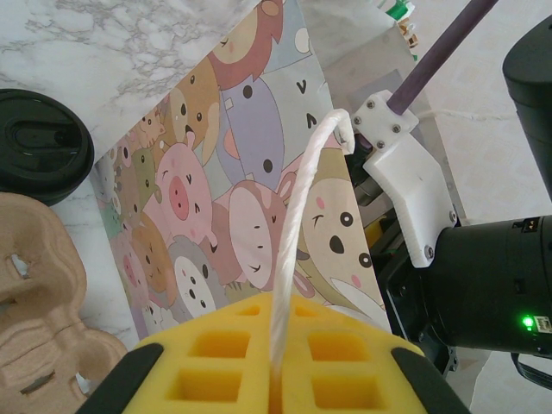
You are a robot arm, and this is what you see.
For the spot at column 153, row 94 and the spot at column 316, row 141, whose distance to the camera is larger? spot at column 153, row 94
How far away does the spot at column 372, row 249 sit from the point where this was shot? (Unit: centimeters) 15.9
From where the camera stands, is the spot at column 513, row 350 or the spot at column 474, row 159 closer? spot at column 513, row 350
Need depth of the spot at column 94, row 216 from the camera. (Unit: centimeters) 31.2
Give me the range from the camera to the spot at column 235, row 317. (Unit: centimeters) 7.5
what is distance between the spot at column 316, row 141 and the spot at column 513, row 350
(Unit: centimeters) 12.6
